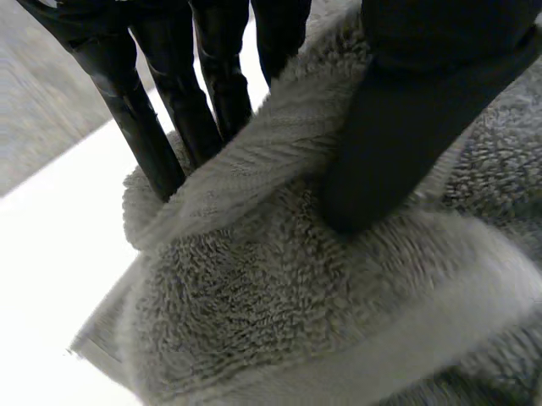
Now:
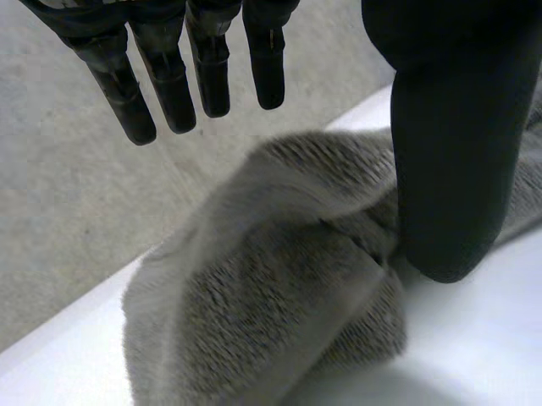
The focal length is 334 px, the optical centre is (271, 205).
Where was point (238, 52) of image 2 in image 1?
out of view
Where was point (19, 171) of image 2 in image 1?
out of view
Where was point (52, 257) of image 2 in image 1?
out of view
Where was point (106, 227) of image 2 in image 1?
out of view
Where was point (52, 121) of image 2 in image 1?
out of view
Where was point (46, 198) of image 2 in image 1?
out of view
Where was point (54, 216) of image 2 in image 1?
out of view
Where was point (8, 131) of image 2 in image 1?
out of view
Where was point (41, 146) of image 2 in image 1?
out of view
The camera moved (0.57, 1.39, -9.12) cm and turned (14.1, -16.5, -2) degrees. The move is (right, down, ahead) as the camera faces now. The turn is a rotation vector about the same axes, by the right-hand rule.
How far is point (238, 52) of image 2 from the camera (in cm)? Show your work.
Match in image 1: out of view, so can't triangulate
Depth by eye ≈ 78.0 cm
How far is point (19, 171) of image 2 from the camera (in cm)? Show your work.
Match in image 1: out of view, so can't triangulate
Depth by eye ≈ 59.3 cm
